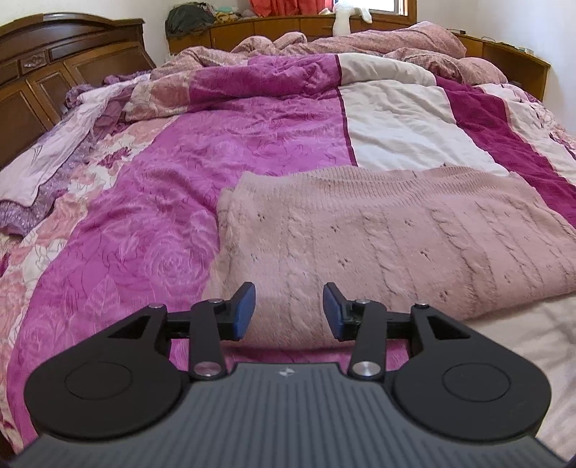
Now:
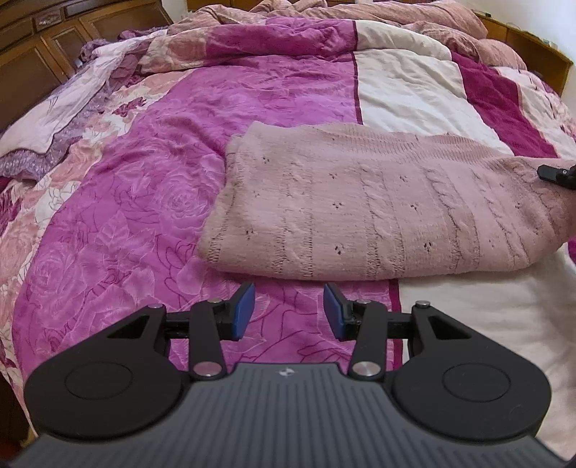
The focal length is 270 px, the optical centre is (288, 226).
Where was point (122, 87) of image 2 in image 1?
[107, 136]
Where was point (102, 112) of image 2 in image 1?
[87, 162]
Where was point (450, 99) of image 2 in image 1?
[441, 127]
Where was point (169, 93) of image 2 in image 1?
[154, 142]
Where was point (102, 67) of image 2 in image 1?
[85, 115]
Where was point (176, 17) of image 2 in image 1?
[159, 60]
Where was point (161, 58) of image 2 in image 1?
[145, 105]
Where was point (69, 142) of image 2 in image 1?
[54, 196]
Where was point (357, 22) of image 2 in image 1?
[340, 55]
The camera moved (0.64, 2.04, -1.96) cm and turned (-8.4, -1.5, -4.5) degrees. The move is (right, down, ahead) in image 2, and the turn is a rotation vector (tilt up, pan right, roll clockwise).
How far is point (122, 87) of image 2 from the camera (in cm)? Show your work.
Same point in image 1: (107, 136)
Lens distortion: too large to triangulate
Depth ≈ 57.3 cm
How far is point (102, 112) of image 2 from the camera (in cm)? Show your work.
Same point in image 1: (87, 162)
Lens distortion: too large to triangulate
Depth ≈ 48.9 cm
